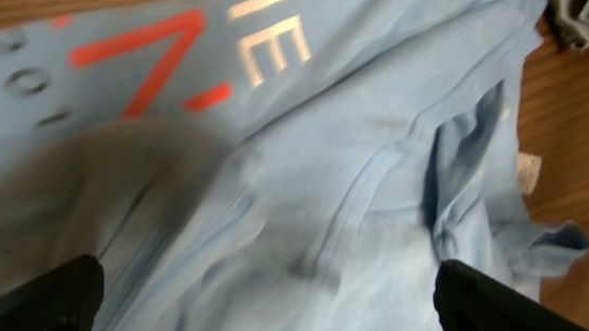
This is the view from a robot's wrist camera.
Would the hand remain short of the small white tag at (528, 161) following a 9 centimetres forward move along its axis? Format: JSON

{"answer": true}

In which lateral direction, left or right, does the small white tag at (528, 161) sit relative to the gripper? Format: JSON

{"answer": "right"}

